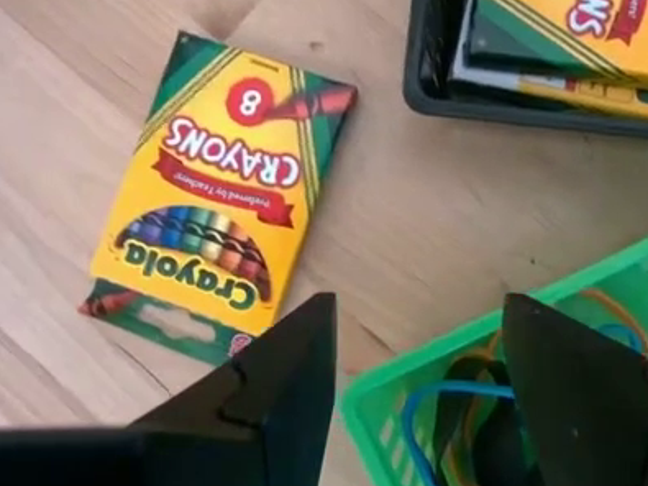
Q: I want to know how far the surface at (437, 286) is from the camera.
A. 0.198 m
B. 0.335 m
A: A.
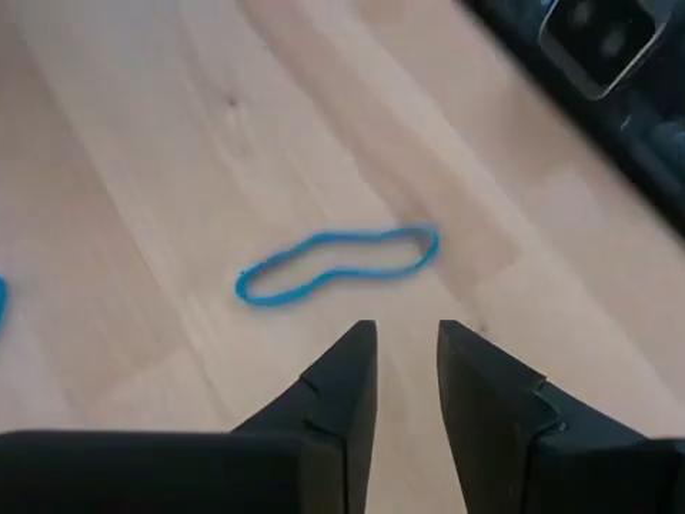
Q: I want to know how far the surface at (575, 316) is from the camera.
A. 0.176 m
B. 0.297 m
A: A.
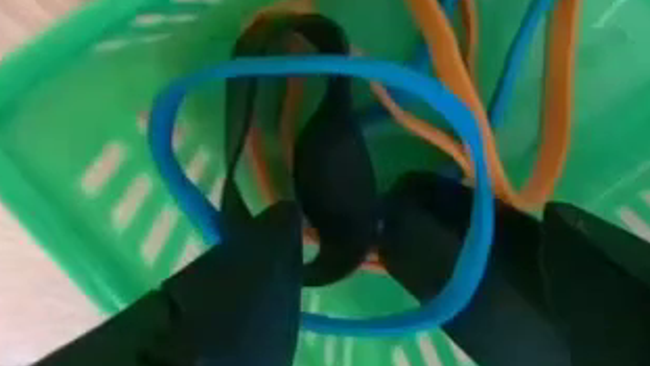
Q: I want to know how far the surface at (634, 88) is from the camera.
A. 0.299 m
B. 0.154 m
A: B.
